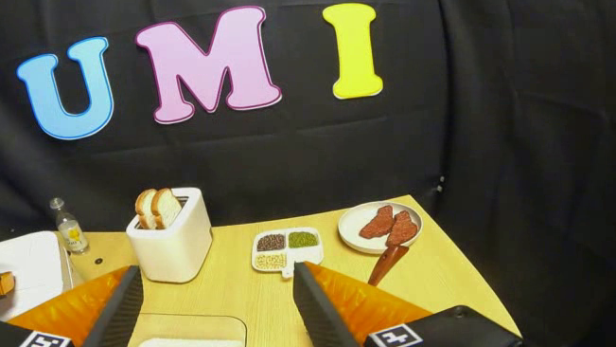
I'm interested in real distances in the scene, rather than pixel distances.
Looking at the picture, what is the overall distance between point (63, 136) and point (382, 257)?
910 mm

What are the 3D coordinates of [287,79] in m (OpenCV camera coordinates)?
(-0.048, -0.288, 0.791)

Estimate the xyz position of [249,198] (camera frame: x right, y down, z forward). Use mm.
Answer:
(-174, 87, 907)

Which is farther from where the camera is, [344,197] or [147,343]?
[344,197]

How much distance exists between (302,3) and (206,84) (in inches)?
14.85

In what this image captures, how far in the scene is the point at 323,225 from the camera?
0.774 m

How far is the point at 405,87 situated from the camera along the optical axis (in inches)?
35.12

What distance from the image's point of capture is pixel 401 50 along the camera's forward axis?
33.21 inches

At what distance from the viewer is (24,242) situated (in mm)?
420

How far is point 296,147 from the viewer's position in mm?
875

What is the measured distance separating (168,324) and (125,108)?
65.5 cm

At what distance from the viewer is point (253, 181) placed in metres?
0.888

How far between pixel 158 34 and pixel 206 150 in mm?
395

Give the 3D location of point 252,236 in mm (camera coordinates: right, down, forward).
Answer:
(-134, 184, 753)

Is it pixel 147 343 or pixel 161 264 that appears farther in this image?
pixel 161 264

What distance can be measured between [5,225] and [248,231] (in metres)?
0.902

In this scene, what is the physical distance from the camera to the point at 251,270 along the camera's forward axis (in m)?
0.632

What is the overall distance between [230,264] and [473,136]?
0.868 metres

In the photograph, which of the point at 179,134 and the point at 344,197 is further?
the point at 344,197

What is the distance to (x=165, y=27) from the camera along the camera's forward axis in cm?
64.9

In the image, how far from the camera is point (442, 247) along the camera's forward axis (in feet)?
2.043
